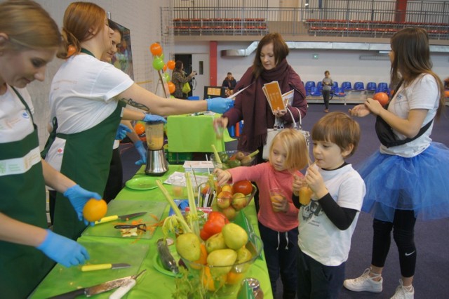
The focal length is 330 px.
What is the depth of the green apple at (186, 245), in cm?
87.6
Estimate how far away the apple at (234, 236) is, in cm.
88.8
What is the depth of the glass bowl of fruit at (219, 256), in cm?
88.5
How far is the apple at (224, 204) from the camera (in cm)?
141.6
